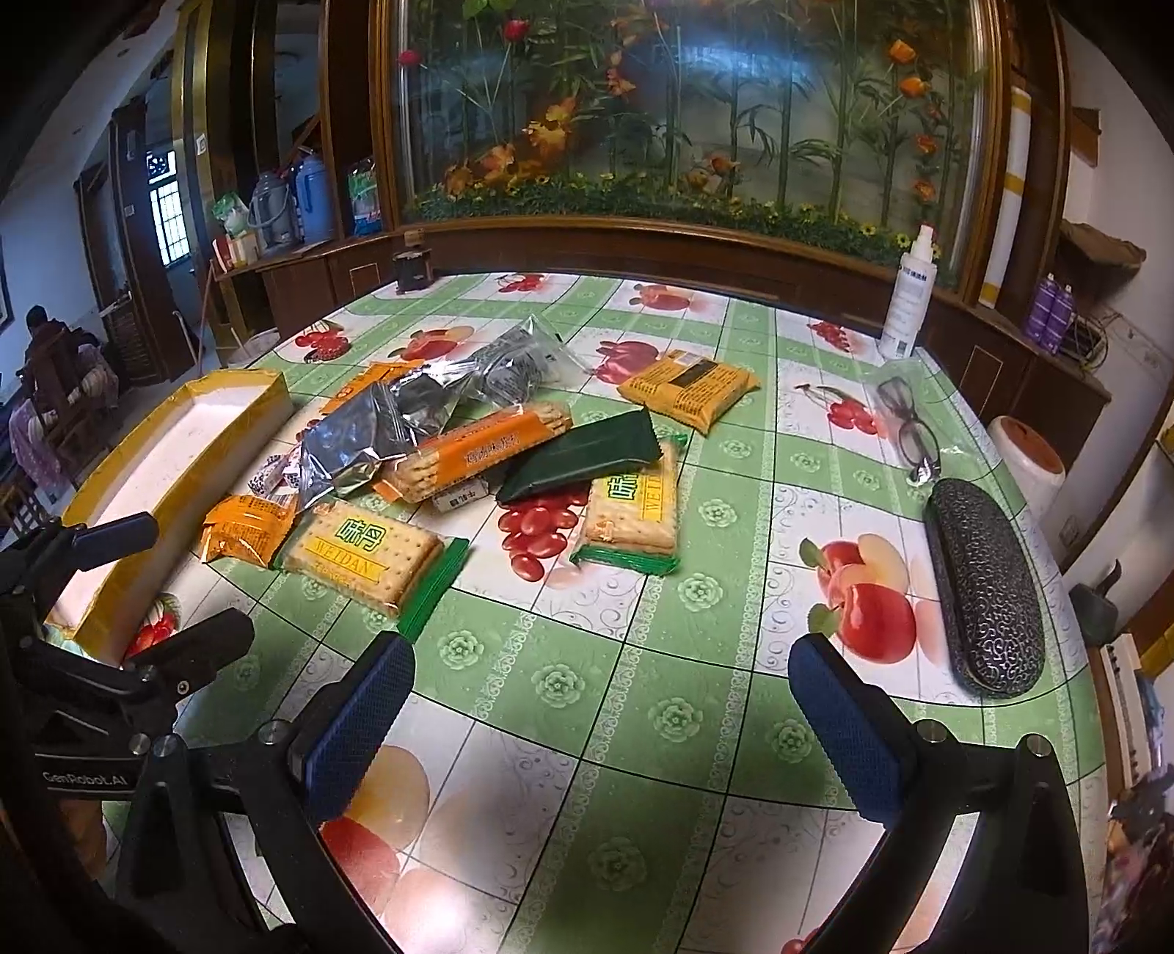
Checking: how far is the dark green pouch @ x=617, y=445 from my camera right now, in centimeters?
24.9 centimeters
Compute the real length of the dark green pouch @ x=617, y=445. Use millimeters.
88 millimeters
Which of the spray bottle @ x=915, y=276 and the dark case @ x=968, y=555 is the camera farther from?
The spray bottle
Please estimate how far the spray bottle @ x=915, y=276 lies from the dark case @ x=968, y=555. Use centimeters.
35.5 centimeters
